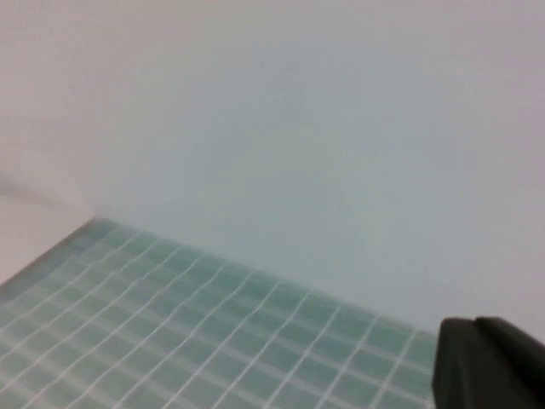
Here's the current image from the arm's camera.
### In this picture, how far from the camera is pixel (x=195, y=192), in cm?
66.5 cm

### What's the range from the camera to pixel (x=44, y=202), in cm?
89.3 cm

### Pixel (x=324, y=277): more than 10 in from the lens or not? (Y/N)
Y

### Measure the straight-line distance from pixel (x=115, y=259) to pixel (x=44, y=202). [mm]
232 mm

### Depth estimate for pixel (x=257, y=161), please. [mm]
575 mm

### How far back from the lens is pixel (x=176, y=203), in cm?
70.0 cm

